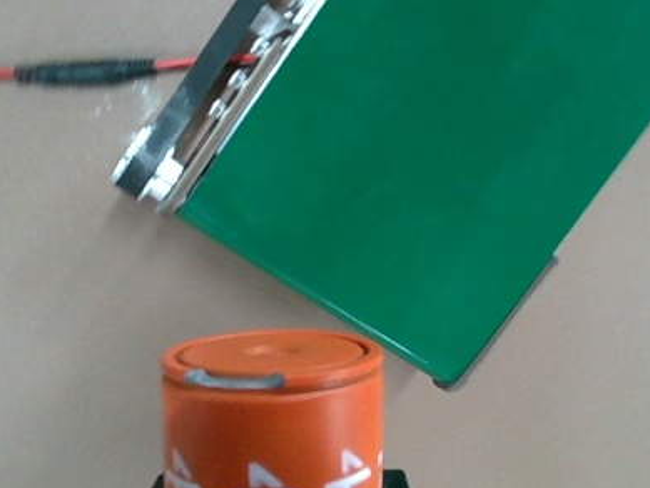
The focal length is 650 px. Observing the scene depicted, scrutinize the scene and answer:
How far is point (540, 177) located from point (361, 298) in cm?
9.4

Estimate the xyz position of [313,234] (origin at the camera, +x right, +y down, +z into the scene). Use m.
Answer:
(-0.005, -0.004, 0.269)

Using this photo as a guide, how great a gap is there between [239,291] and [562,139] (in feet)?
0.566

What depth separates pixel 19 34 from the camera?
11.19 inches

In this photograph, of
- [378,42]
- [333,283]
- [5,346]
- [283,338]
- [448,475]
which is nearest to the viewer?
[283,338]

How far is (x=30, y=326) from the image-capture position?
12.46 inches

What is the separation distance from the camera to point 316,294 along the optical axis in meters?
0.277

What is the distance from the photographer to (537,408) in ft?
1.315

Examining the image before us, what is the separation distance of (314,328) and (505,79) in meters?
0.163

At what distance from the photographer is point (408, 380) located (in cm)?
37.5

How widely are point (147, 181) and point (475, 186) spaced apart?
13.5 cm

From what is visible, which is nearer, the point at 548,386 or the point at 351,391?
the point at 351,391

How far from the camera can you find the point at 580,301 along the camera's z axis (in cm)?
38.8

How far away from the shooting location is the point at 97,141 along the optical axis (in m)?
0.303

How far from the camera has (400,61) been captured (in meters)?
0.257

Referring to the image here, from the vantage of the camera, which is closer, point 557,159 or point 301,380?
point 301,380

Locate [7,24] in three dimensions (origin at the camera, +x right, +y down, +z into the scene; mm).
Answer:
(-138, -96, 282)
